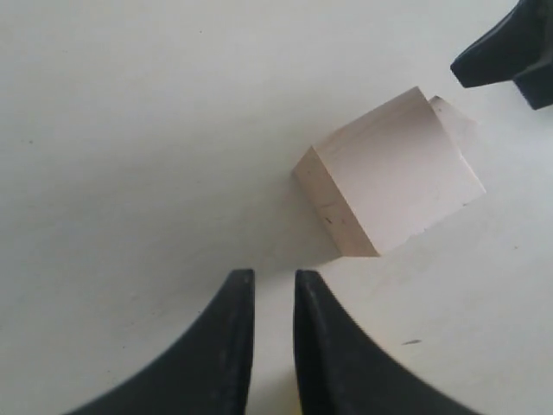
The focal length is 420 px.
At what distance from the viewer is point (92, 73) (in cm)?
32.1

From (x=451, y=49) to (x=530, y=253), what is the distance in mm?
179

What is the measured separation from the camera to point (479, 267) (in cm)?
33.6

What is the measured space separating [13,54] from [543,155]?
424 mm

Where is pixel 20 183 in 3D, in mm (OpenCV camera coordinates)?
(-179, -3, 302)

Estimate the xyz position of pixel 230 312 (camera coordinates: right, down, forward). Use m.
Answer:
(-0.009, 0.026, 0.090)

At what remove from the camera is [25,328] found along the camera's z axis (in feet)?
0.946

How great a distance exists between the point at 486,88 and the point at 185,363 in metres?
0.367

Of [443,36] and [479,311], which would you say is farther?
[443,36]

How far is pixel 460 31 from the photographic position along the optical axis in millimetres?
368

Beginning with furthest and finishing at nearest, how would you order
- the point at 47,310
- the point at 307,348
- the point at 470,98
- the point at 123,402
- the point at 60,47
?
1. the point at 470,98
2. the point at 60,47
3. the point at 47,310
4. the point at 307,348
5. the point at 123,402

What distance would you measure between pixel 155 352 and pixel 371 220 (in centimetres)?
17.5

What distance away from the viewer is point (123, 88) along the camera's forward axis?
0.322 meters

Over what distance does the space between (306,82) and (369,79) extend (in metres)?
0.053

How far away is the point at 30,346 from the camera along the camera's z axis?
28.7 cm

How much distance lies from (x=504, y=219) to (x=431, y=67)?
138 mm

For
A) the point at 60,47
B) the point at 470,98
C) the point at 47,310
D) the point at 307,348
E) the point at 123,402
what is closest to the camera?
the point at 123,402

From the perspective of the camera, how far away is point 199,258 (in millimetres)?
310

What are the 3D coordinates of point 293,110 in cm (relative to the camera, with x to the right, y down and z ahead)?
(1.5, -6.2, 33.7)

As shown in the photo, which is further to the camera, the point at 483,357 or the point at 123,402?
the point at 483,357

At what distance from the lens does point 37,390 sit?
0.283 m

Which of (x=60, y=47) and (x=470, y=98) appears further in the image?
(x=470, y=98)

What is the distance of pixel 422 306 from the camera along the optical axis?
1.068ft
